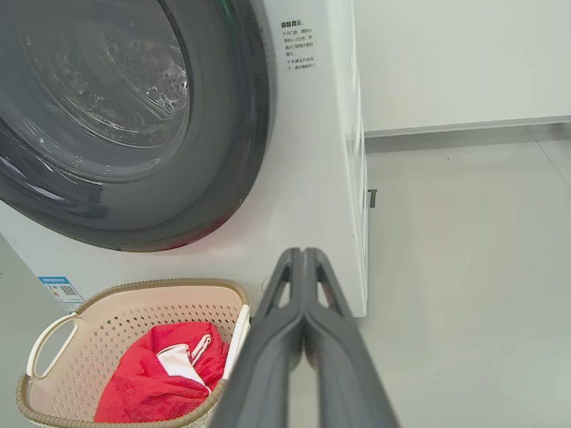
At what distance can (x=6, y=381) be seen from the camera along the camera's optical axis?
0.648m

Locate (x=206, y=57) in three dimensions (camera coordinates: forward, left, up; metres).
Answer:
(0.354, 0.075, 0.147)

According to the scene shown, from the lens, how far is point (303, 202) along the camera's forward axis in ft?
1.530

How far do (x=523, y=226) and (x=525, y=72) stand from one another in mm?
404

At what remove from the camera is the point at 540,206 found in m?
0.772

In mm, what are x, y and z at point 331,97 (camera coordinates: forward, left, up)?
(382, -46, 118)

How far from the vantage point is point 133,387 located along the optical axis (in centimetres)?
44.5

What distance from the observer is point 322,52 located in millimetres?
358

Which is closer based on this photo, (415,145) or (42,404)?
(42,404)

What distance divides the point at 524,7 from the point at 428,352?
2.518ft

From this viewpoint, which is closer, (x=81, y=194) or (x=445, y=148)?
(x=81, y=194)

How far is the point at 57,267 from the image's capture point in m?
0.628

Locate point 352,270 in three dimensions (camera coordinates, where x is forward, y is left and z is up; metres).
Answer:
(0.525, -0.094, -0.080)

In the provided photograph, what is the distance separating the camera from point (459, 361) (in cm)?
52.5

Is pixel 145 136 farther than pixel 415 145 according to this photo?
No

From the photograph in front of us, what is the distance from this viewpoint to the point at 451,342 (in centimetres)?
55.1

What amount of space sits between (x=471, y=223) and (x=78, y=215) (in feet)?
2.337

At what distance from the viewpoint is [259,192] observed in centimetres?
46.6

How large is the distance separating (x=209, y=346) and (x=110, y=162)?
0.297m

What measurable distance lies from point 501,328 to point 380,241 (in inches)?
10.98

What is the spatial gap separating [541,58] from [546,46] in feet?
0.091

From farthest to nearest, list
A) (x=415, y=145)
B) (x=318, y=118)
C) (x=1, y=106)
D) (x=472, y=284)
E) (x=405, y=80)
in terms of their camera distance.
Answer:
(x=415, y=145) > (x=405, y=80) > (x=472, y=284) > (x=1, y=106) > (x=318, y=118)

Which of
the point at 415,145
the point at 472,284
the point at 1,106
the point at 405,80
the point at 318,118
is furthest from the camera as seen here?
the point at 415,145
